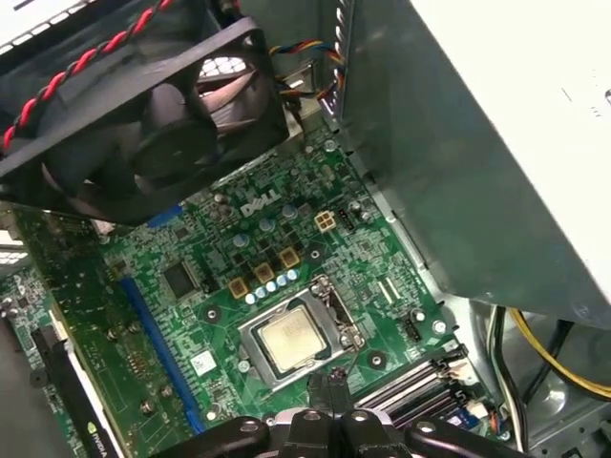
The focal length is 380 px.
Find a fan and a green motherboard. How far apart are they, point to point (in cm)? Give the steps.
Fan: pixel (136, 134), depth ~ 13.1 cm
Green motherboard: pixel (234, 271), depth ~ 24.1 cm
Difference across the image ~ 6.0 cm
Depth difference = 24.1 - 13.1 = 11.0 cm
Total distance = sqrt(difference across the image**2 + depth difference**2) = sqrt(6.0**2 + 11.0**2) = 12.5 cm
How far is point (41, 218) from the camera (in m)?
0.193
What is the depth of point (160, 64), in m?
0.102
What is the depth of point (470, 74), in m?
0.100
